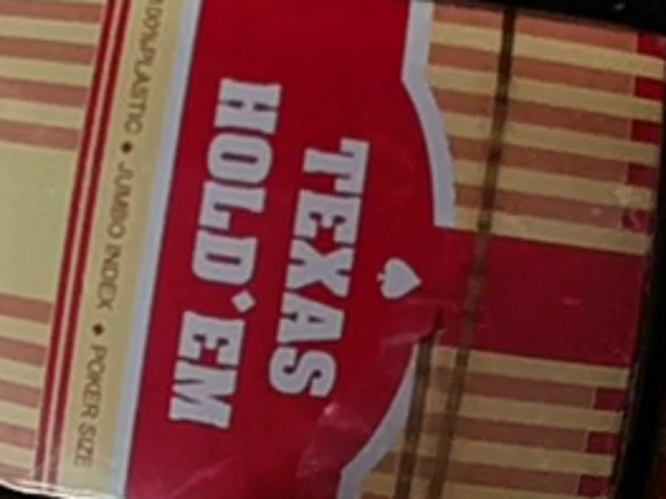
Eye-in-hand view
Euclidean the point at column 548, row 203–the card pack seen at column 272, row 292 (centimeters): 3
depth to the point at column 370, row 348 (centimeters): 9
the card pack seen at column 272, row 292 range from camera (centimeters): 9
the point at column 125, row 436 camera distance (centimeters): 10
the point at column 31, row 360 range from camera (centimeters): 10
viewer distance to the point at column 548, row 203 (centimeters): 9
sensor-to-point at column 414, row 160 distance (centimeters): 9
